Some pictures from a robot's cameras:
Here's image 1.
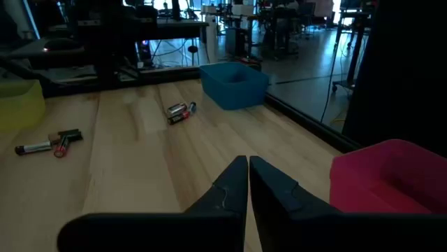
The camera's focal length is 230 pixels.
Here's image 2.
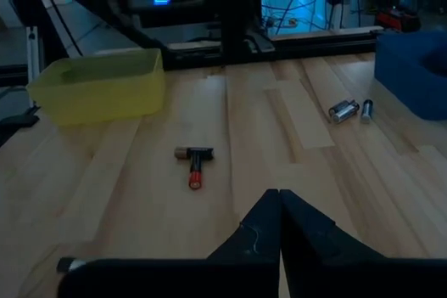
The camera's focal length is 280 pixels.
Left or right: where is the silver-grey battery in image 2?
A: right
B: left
A
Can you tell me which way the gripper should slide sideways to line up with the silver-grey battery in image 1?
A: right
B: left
B
